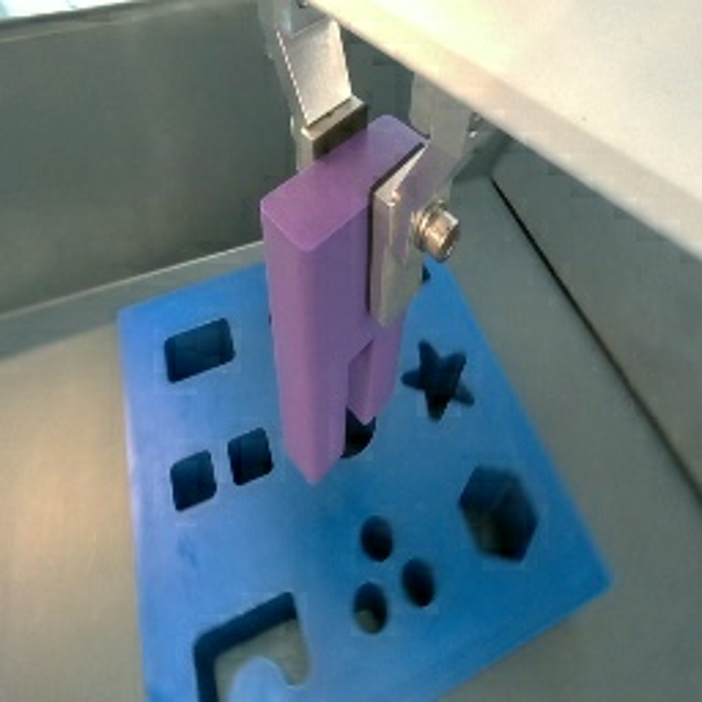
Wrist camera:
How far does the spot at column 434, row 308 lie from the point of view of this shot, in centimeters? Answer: 29.8 centimeters
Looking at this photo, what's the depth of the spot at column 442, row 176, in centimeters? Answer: 10.8 centimeters
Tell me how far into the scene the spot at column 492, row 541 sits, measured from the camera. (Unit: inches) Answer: 10.7 inches
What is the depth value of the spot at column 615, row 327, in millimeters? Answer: 340 millimeters
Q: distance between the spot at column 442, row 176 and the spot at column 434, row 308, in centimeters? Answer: 19.5 centimeters
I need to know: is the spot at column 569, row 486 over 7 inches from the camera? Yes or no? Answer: Yes
